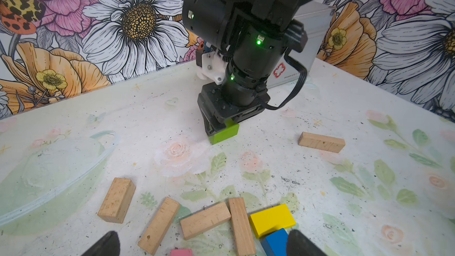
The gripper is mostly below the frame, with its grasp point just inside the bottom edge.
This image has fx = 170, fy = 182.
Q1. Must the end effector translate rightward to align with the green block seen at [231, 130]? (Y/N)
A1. Y

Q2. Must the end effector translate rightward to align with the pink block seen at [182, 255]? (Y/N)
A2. N

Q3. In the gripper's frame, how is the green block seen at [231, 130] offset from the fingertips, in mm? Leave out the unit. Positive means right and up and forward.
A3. (60, -49, 264)

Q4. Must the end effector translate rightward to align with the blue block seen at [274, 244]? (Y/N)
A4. Y

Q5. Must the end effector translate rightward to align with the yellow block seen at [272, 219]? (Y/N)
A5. Y

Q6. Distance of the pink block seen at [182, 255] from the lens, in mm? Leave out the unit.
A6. 232

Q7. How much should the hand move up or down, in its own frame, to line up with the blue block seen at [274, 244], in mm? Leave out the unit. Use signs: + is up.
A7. -122

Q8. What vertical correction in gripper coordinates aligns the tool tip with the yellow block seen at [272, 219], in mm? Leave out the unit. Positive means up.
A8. -122

